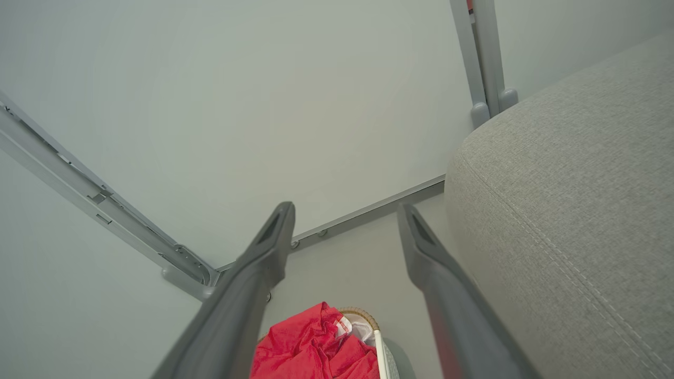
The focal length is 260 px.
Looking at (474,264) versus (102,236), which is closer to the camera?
(474,264)

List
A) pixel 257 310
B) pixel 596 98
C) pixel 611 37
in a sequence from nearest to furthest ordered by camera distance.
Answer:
pixel 257 310
pixel 596 98
pixel 611 37

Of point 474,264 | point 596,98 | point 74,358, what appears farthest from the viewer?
point 74,358

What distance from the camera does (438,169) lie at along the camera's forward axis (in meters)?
0.708

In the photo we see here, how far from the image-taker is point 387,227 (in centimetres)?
77.6

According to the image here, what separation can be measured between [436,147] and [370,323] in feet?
1.507

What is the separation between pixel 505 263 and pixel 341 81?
0.470 metres

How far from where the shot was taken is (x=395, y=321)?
55.9 centimetres

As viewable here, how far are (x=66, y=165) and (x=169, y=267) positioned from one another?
36.5cm

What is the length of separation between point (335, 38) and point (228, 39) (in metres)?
0.217

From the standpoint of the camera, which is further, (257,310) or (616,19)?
(616,19)

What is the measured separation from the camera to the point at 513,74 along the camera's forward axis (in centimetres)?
57.3

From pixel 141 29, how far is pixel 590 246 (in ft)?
2.456

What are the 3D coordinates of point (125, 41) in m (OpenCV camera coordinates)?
(-0.430, -0.300, 0.502)

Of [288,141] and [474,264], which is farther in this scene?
[288,141]

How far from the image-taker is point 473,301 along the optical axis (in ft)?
0.213

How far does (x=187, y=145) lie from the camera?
25.28 inches

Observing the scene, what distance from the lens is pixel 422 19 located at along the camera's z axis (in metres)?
0.509

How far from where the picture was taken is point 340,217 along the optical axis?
31.28 inches

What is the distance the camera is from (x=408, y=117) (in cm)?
62.2

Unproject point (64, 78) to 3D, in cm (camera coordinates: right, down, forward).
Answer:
(-59.7, -24.3, 53.3)

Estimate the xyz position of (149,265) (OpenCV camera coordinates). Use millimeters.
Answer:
(-509, 206, 689)

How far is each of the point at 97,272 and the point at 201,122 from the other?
0.420m
